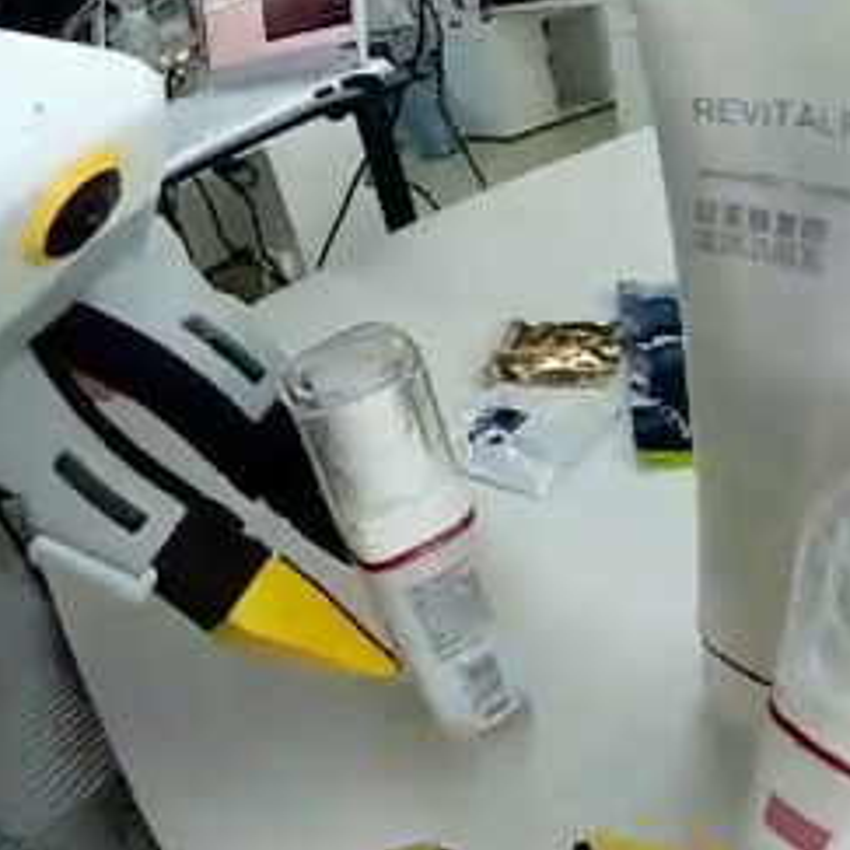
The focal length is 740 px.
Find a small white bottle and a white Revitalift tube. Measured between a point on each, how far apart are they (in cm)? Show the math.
Small white bottle: pixel (358, 393), depth ~ 13.3 cm
White Revitalift tube: pixel (823, 71), depth ~ 8.3 cm
Difference across the image ~ 8.2 cm
Depth difference = 13.3 - 8.3 = 5.0 cm
Total distance = sqrt(difference across the image**2 + depth difference**2) = sqrt(8.2**2 + 5.0**2) = 9.6 cm
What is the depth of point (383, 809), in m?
0.197
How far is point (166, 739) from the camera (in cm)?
22.7
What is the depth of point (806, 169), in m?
0.093
